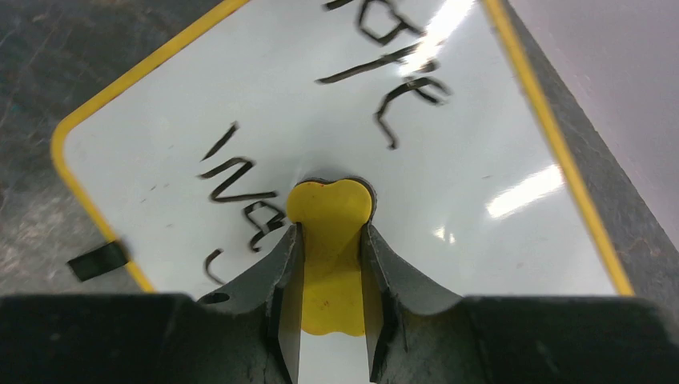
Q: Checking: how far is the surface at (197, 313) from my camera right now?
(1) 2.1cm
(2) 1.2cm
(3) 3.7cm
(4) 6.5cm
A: 3
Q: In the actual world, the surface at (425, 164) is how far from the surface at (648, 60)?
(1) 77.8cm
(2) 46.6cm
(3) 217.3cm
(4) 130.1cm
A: 2
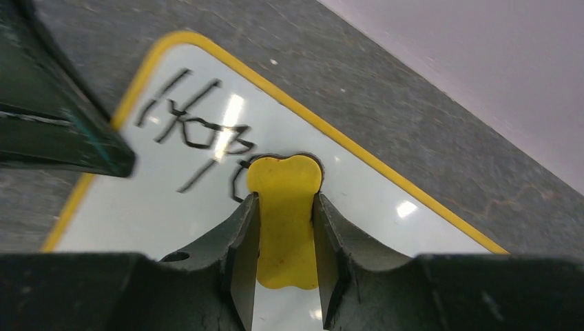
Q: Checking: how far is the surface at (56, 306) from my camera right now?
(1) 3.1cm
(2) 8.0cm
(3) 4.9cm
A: 1
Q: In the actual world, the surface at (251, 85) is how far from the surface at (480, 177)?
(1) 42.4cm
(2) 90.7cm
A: 1
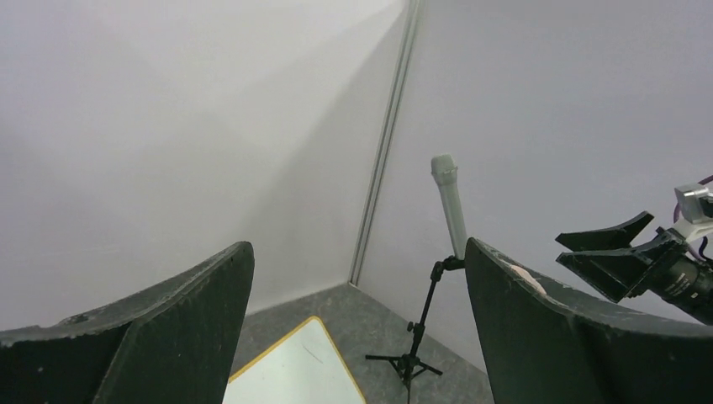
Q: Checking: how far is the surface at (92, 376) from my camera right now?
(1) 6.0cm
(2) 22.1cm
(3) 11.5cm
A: 1
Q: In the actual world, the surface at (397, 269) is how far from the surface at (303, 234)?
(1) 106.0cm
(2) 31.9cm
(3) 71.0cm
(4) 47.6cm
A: 2
